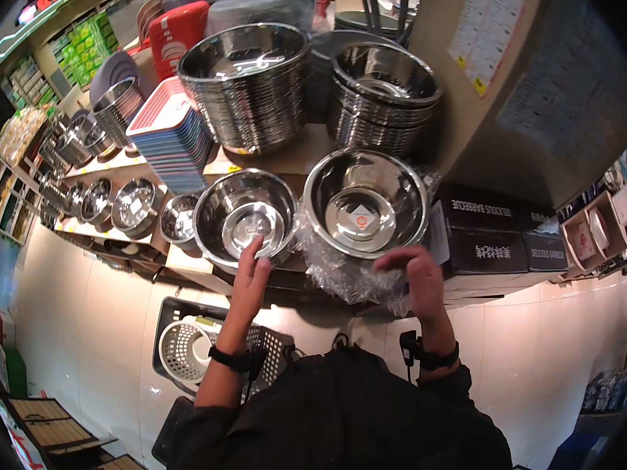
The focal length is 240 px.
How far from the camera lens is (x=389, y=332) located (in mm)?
1288

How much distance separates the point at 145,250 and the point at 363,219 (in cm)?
96.8

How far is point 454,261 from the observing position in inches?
15.87

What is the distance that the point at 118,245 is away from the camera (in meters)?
0.911

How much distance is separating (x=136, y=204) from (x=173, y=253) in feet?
0.747

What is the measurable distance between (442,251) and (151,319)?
1.690 m

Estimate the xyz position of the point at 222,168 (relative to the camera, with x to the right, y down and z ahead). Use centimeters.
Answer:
(-24.6, -18.3, 60.7)

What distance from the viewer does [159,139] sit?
485mm

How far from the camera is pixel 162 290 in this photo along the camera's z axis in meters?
1.356

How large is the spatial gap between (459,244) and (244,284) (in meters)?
0.408

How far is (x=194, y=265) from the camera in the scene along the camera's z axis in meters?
0.731

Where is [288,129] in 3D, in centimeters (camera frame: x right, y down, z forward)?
(-5.9, -25.7, 54.4)

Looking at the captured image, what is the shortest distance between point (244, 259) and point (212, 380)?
8.83 inches

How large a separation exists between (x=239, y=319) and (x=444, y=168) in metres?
0.485

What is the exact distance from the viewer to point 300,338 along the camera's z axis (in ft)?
4.223

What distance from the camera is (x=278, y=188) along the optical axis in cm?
57.6

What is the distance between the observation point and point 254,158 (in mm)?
614

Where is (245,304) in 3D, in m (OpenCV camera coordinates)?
(-0.106, 0.111, 0.361)
